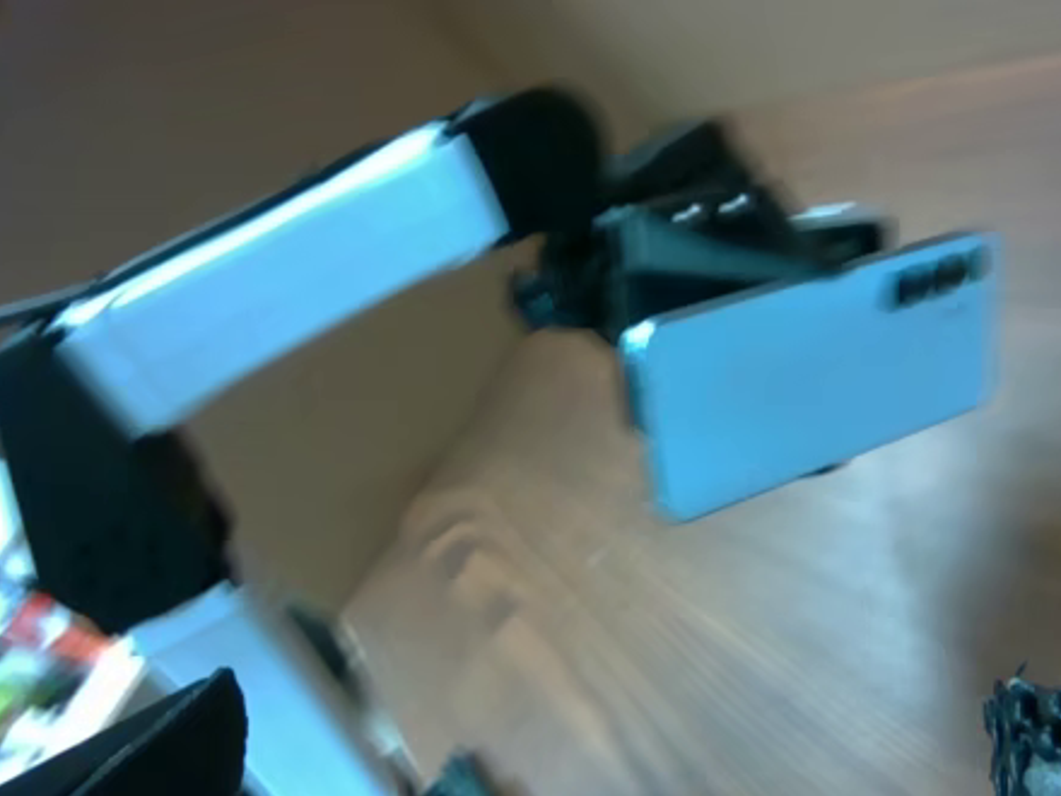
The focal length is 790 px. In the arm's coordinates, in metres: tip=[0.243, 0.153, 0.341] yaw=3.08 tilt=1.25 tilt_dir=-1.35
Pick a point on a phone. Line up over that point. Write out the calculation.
Phone: at (799, 372)
Spot straight below the gripper: below the picture
Error right in the picture ≈ -0.016 m
Error up in the picture ≈ 0.155 m
Picture right, in the arm's axes = (cos(yaw), sin(yaw)) = (cos(3.08), sin(3.08)) = (-0.998, 0.062)
Picture up, in the arm's axes = (-sin(yaw), cos(yaw)) = (-0.062, -0.998)
Move = error right · picture right + error up · picture up = -0.016 · (-0.998, 0.062) + 0.155 · (-0.062, -0.998) = (0.006, -0.156) m
New position = tip + move = (0.243, 0.153) + (0.006, -0.156) = (0.249, -0.003) m
Distance to move = √(0.006² + (-0.156)²) = 0.156 m
Already lined up (within 0.02 m)? 0.156 ≥ 0.02, so no
